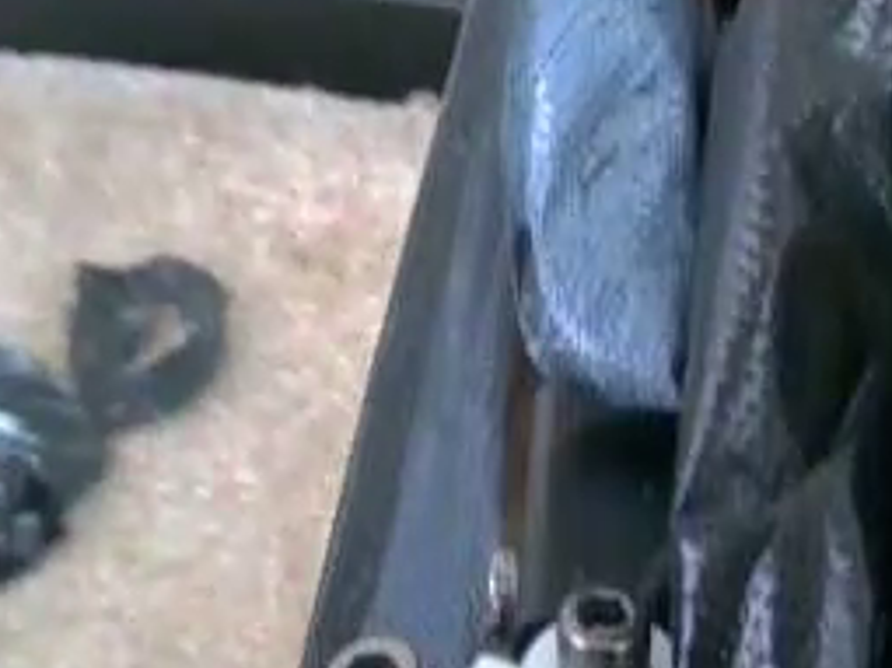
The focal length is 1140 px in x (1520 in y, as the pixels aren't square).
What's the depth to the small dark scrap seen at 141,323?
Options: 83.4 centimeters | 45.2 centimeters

45.2 centimeters

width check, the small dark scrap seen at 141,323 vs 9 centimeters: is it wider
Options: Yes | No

No

